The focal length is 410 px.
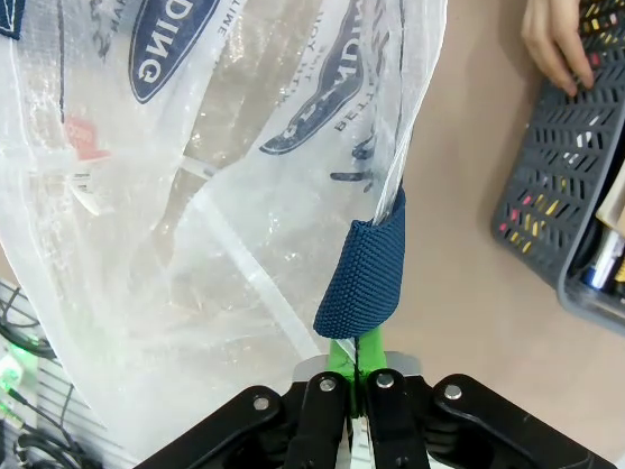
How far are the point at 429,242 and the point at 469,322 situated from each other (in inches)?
3.36

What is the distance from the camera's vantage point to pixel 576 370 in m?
0.357

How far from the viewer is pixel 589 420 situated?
37.0 centimetres

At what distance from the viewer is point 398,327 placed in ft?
1.110

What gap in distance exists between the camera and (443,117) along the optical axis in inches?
12.45

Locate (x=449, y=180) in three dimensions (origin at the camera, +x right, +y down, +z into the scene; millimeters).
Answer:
(113, -45, 322)

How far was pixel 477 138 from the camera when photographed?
318 millimetres

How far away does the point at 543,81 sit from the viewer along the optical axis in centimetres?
30.5

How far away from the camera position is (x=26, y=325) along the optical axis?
0.472 meters

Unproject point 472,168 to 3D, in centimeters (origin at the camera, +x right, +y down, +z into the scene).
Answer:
(13.4, -5.5, 32.1)

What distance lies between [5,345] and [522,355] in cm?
65.7

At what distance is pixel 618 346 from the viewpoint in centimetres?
35.5

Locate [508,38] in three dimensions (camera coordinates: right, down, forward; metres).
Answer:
(0.175, -0.176, 0.307)

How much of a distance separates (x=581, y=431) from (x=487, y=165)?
344mm

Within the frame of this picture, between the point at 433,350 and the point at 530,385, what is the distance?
124 millimetres

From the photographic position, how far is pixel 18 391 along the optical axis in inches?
18.41

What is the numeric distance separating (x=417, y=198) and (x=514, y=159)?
3.75 inches

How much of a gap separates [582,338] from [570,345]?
0.67 inches
